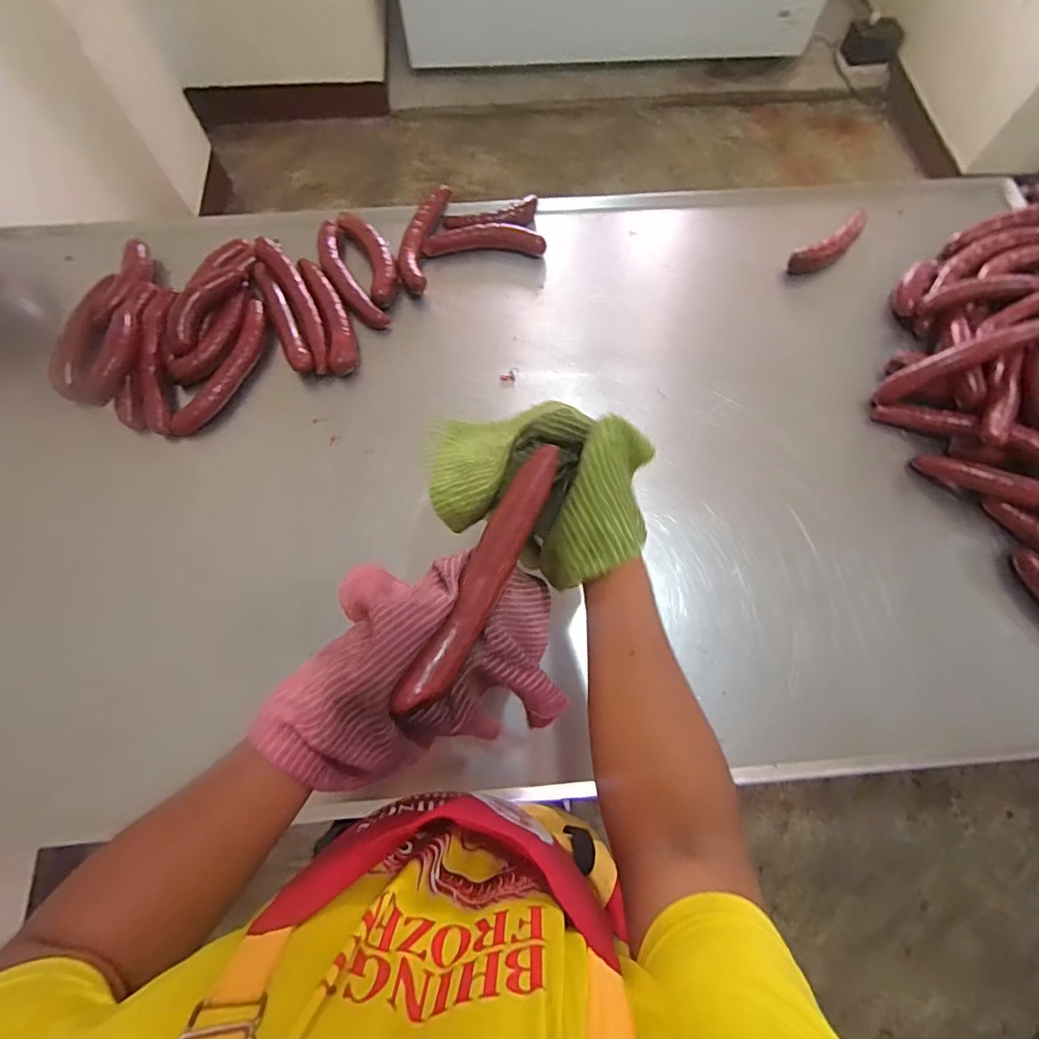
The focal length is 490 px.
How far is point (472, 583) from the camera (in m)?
0.424
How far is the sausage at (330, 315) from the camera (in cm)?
91.7
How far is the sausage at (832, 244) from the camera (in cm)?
99.5
